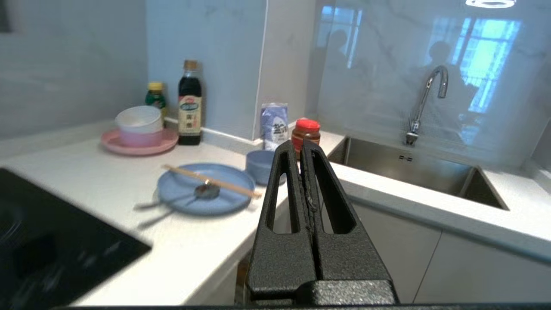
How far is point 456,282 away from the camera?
29.23 inches

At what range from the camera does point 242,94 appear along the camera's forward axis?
81.8 cm

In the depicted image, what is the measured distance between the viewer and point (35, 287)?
13.59 inches

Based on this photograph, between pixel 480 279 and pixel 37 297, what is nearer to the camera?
pixel 37 297

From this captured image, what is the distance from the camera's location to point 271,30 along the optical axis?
2.493ft

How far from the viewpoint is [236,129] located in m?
0.870

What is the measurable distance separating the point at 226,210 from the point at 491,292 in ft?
2.334

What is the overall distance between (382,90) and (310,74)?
35.1 cm

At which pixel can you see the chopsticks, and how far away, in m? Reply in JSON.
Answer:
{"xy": [211, 181], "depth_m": 0.609}

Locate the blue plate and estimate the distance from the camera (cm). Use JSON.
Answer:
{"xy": [180, 191], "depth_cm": 59.6}

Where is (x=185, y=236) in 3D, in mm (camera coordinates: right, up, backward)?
(-147, -133, -474)

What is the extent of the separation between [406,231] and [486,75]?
73.4 cm

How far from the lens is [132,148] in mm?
741

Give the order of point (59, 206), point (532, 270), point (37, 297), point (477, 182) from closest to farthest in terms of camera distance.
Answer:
point (37, 297)
point (59, 206)
point (532, 270)
point (477, 182)

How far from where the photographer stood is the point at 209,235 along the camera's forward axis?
0.484m

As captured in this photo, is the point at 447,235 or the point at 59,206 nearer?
the point at 59,206

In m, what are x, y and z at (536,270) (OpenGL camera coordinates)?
(0.617, -0.265, -0.657)

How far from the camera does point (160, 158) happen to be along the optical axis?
2.485 ft

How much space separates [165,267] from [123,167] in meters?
0.371
